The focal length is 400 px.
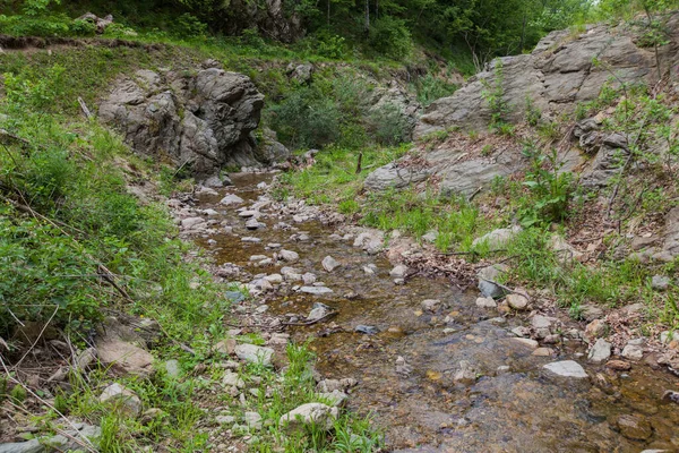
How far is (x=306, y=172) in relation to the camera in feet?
44.4

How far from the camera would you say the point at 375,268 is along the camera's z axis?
21.2ft

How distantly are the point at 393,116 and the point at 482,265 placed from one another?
13303 millimetres

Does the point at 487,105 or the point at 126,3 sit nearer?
the point at 487,105

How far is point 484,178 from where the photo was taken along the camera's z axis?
7949 mm

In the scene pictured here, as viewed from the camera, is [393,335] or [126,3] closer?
[393,335]

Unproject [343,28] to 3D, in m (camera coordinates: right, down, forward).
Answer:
(0.31, -15.45, 31.33)

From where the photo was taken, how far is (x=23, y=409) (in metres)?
2.29

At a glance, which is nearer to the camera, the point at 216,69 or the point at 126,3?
the point at 216,69

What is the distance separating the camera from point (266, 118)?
66.2ft

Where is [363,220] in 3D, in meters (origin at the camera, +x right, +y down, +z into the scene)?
(0.53, -0.14, 8.70)

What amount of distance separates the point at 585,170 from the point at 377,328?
14.7 ft

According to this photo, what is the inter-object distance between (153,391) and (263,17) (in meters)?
27.1

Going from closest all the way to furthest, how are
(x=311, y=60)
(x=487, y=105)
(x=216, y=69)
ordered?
(x=487, y=105), (x=216, y=69), (x=311, y=60)

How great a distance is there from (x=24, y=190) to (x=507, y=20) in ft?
154

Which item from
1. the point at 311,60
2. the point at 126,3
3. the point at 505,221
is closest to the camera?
the point at 505,221

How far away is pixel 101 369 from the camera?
2869mm

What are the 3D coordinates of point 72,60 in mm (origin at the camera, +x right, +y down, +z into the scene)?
(-9188, -5716, 13805)

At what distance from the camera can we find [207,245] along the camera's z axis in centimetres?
739

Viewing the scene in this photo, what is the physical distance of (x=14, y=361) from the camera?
8.64ft

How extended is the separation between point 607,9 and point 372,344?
7925mm

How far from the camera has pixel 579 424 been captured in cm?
303

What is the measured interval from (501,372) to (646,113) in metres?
4.66
